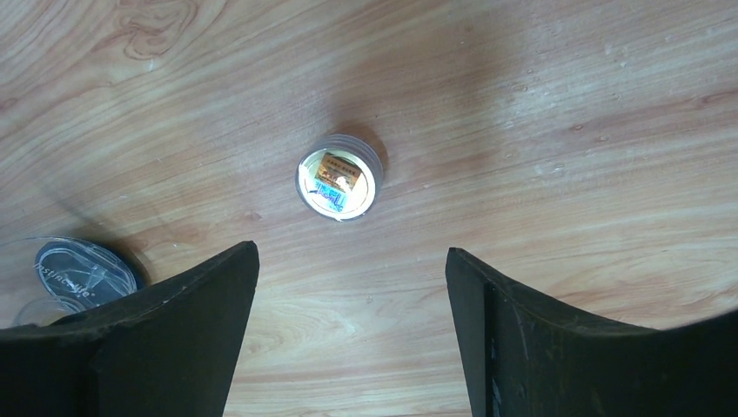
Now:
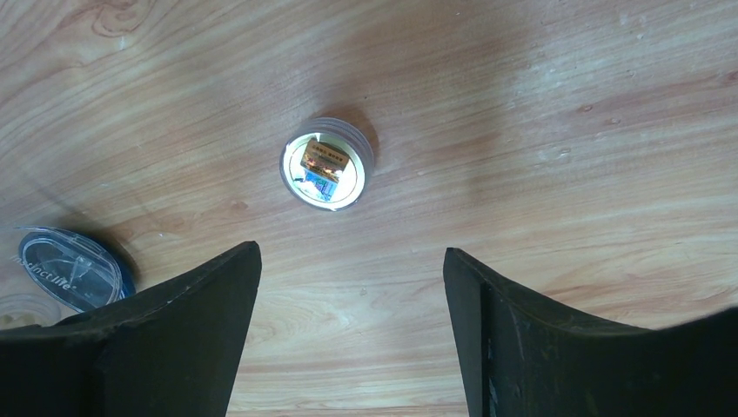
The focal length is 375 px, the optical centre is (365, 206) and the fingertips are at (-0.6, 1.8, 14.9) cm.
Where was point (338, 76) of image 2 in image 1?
[351, 97]
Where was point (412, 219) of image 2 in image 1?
[418, 229]
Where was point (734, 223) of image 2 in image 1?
[714, 232]
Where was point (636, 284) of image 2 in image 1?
[627, 290]
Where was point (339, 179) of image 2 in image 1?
[352, 191]
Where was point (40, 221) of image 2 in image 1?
[57, 231]
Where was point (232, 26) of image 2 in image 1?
[255, 51]
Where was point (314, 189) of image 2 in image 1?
[327, 201]
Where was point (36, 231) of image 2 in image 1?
[54, 241]
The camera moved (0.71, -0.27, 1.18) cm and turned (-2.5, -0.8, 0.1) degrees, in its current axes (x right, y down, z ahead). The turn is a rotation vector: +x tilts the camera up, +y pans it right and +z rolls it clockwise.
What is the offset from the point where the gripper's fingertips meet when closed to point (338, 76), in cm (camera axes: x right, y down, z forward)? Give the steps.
Match in image 1: (351, 97)
Lens distortion: small
Without the rotation = (351, 97) rotated by (2.5, 0.8, -0.1) degrees = (356, 79)
Parallax in x = 356 − 338 = 18 px
Pixels from centre = 356 − 365 = -9 px
Depth = (focal length × move right − pixels from centre × move ahead) / parallax = (375 × 0.71 − (-9) × 1.18) / 18 = (266.25 − (-10.62)) / 18 = 276.87 / 18 = 15.4 cm
Right of the camera = (x − centre x) × depth / focal length = (338 − 365) × 15.4 / 375 = -1.1 cm
Down from the camera = (y − centre y) × depth / focal length = (76 − 206) × 15.4 / 375 = -5.3 cm
From the fingertips = (right, down, depth) − fingertips = (-1.1, -5.3, 15.4) − (-0.6, 1.8, 14.9) = (-0.5, -7.1, 0.5) cm
Is that point where the fingertips would close? no
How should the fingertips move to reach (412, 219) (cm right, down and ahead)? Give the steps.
Match in image 1: (418, 229)
Lens distortion: small
Without the rotation = (418, 229) rotated by (2.5, 0.8, -0.1) degrees = (423, 213)
Parallax in x = 423 − 412 = 11 px
Pixels from centre = 423 − 365 = 58 px
Depth = (focal length × move right − pixels from centre × move ahead) / parallax = (375 × 0.71 − 58 × 1.18) / 11 = (266.25 − 68.44) / 11 = 197.81 / 11 = 18.0 cm
Right of the camera = (x − centre x) × depth / focal length = (412 − 365) × 18.0 / 375 = 2.3 cm
Down from the camera = (y − centre y) × depth / focal length = (219 − 206) × 18.0 / 375 = 0.6 cm
From the fingertips = (right, down, depth) − fingertips = (2.3, 0.6, 18.0) − (-0.6, 1.8, 14.9) = (2.9, -1.2, 3.1) cm
Is that point where the fingertips would close? no
